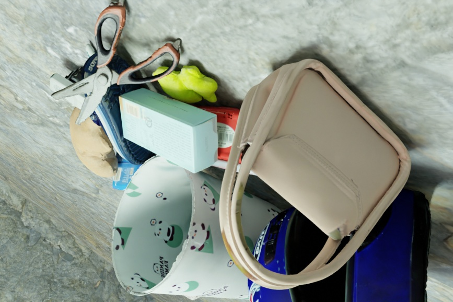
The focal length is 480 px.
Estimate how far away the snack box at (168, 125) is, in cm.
71.8
